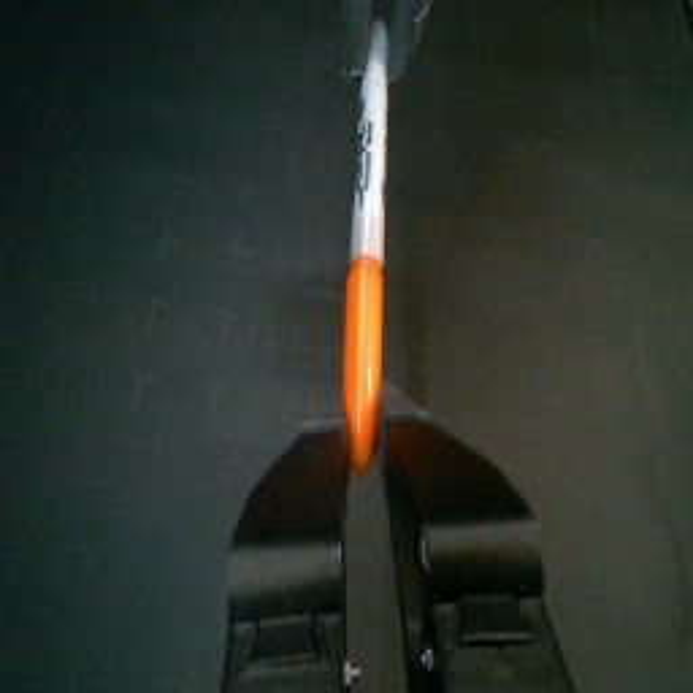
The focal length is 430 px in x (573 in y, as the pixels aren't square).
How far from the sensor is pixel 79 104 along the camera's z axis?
0.317m

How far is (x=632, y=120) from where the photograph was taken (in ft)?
1.167

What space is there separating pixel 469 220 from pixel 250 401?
190 millimetres

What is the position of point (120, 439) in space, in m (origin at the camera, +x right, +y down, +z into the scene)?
(-0.140, 0.041, 0.261)

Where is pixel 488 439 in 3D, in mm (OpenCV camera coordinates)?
(94, 44, 278)

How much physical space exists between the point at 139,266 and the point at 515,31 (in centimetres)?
34.7

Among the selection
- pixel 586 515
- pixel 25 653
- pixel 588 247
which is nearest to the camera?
pixel 25 653

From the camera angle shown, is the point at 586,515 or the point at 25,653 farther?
the point at 586,515

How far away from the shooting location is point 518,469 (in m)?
0.275

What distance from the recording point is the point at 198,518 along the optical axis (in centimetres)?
25.4

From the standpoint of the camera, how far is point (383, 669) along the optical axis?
0.795ft

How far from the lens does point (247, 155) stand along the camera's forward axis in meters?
0.317

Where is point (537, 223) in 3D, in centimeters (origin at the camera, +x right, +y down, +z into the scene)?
(14.7, -7.4, 32.4)

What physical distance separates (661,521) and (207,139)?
37.5cm

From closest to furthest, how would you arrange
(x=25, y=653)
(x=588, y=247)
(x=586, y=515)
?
(x=25, y=653) → (x=586, y=515) → (x=588, y=247)

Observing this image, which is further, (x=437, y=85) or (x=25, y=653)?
(x=437, y=85)

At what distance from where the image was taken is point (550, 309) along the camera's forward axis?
30.6 cm

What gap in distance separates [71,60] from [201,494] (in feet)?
0.901

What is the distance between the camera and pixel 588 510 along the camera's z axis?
0.273 m

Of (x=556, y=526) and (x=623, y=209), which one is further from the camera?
(x=623, y=209)

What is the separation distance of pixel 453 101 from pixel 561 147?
93 mm

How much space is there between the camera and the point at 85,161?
0.305 meters

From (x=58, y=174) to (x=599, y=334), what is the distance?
0.400 metres
